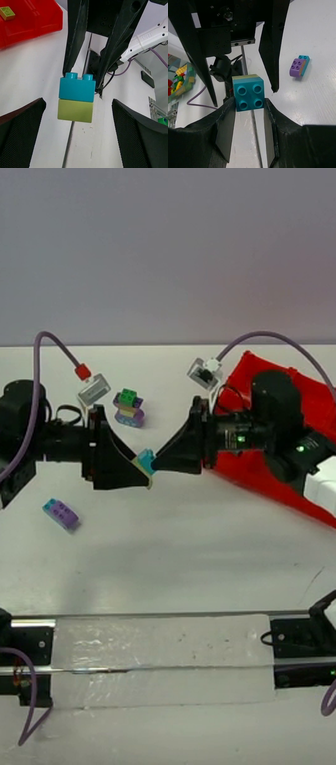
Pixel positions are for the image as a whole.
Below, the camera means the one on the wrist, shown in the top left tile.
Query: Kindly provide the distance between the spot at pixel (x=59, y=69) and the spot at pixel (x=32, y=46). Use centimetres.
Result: 11.6
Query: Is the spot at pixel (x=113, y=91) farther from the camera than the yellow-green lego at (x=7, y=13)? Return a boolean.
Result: true
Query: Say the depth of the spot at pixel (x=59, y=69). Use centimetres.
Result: 48.6
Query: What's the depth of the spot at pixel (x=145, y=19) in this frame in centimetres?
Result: 67.1
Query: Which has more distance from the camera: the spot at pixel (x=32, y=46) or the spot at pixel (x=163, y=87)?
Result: spot at pixel (x=163, y=87)
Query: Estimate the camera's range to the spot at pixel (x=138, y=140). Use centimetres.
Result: 8.2
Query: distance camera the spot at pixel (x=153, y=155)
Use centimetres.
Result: 6.5
